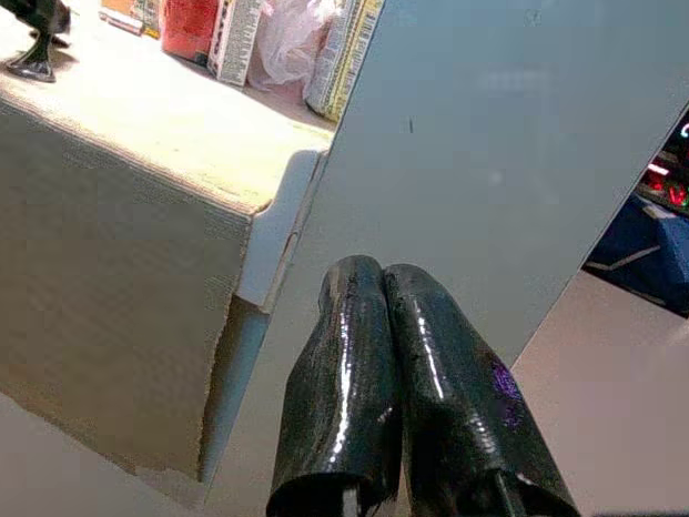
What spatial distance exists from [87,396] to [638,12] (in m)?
0.292

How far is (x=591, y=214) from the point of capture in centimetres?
14.1

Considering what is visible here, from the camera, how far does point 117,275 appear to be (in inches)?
8.14

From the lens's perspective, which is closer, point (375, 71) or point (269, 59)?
point (375, 71)

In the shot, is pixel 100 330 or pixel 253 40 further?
pixel 253 40

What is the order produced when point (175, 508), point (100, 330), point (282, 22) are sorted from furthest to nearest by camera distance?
1. point (282, 22)
2. point (175, 508)
3. point (100, 330)

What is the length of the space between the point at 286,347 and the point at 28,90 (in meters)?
0.173

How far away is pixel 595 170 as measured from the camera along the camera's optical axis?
0.449 ft

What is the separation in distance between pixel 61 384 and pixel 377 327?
24.9 centimetres

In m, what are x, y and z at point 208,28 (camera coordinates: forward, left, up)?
(0.509, 0.157, 0.264)

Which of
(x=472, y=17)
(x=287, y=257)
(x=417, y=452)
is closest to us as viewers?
(x=417, y=452)

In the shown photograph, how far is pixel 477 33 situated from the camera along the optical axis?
0.135 meters

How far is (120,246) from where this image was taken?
201 millimetres

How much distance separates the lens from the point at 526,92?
136 mm

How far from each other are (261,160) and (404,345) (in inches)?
7.88

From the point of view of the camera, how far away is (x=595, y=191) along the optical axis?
0.138 m

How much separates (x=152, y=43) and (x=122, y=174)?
0.469m

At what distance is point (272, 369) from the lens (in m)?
0.199

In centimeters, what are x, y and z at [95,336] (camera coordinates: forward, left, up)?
(22.5, 12.5, -3.9)

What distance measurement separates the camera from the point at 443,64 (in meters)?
0.141

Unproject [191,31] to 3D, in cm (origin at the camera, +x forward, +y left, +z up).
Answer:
(51.2, 17.7, 26.2)

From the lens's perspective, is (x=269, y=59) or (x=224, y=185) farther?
(x=269, y=59)

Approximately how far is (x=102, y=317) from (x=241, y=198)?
9.8 cm
